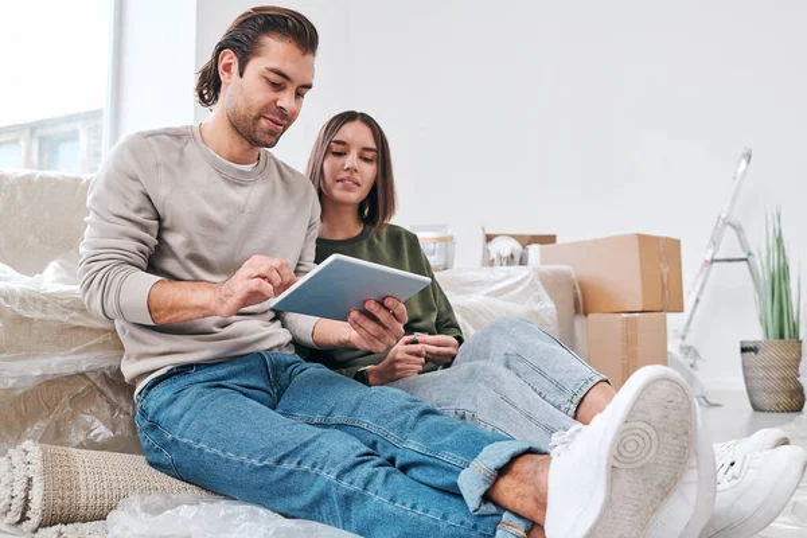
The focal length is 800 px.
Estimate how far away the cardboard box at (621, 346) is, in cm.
244.3
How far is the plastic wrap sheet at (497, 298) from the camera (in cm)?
236.7
